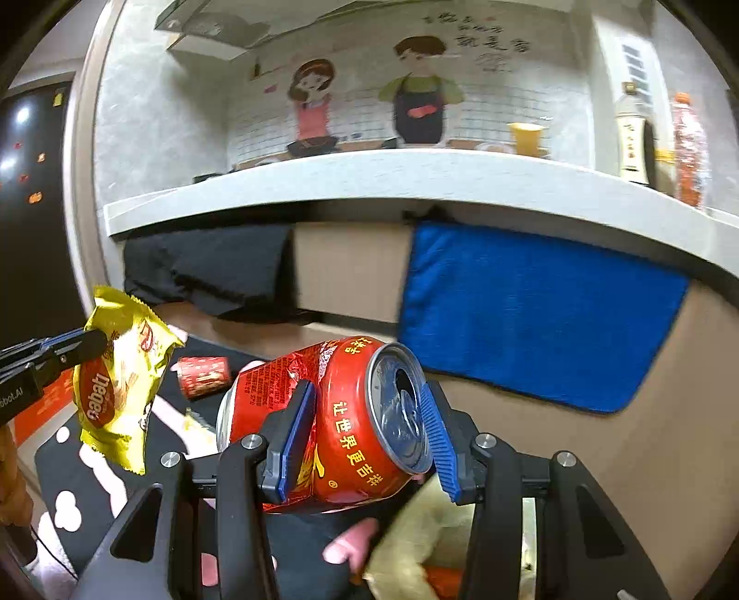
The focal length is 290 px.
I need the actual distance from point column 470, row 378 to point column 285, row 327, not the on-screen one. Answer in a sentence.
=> A straight line from point column 470, row 378 to point column 285, row 327 would be 29.5 cm long.
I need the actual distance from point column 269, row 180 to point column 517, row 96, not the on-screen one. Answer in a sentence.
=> A straight line from point column 269, row 180 to point column 517, row 96 would be 76.6 cm long.
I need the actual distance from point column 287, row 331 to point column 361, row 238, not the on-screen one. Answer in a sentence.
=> A straight line from point column 287, row 331 to point column 361, row 238 would be 20.7 cm long.
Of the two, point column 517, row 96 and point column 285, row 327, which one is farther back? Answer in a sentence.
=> When point column 517, row 96 and point column 285, row 327 are compared by camera distance, the farther is point column 517, row 96.
